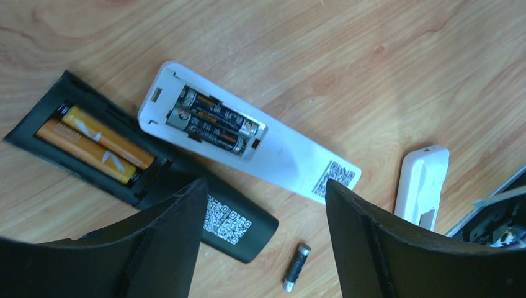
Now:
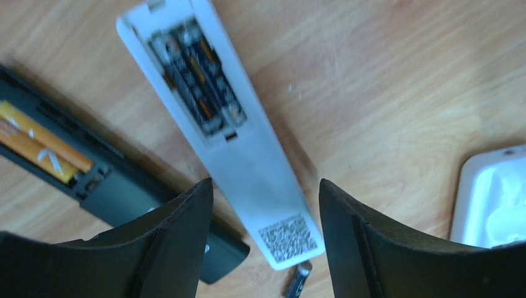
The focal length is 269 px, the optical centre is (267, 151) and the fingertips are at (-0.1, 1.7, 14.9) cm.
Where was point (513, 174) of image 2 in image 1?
[431, 164]
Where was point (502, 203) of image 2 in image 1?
[425, 184]
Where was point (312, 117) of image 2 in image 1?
[323, 122]
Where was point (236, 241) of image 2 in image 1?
[268, 217]
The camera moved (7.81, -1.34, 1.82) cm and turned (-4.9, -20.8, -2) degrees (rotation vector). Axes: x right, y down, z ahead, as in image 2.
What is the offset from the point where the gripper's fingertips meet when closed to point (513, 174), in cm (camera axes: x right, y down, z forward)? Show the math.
Same point in image 1: (431, 164)
Lens distortion: small
Corrected for the turn = (431, 164) rotated by (4.9, 20.8, 2) degrees = (612, 151)
Shift in x = 612 − 513 = 99 px
Pixels from centre = 612 − 267 = 345 px
Depth = (focal length × move right − pixels from centre × move ahead) / shift = (269 × 7.81 − 345 × 1.82) / 99 = (2100.89 − 627.9) / 99 = 1472.99 / 99 = 14.9 cm
Right of the camera ≈ 13.8 cm
Down from the camera ≈ 1.3 cm
Offset = (right, down, depth) − fingertips = (13.8, 1.3, 14.9) − (-0.1, 1.7, 14.9) = (13.9, -0.4, 0.0) cm
Between the fingers? no
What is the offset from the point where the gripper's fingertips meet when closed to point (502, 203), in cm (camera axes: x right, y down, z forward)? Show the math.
Same point in image 1: (425, 184)
Lens distortion: small
Corrected for the turn = (425, 184) rotated by (4.9, 20.8, 2) degrees = (597, 178)
Shift in x = 597 − 502 = 95 px
Pixels from centre = 597 − 267 = 330 px
Depth = (focal length × move right − pixels from centre × move ahead) / shift = (269 × 7.81 − 330 × 1.82) / 95 = (2100.89 − 600.6) / 95 = 1500.29 / 95 = 15.8 cm
Right of the camera ≈ 14.0 cm
Down from the camera ≈ 3.1 cm
Offset = (right, down, depth) − fingertips = (14.0, 3.1, 15.8) − (-0.1, 1.7, 14.9) = (14.1, 1.4, 0.9) cm
Between the fingers? no
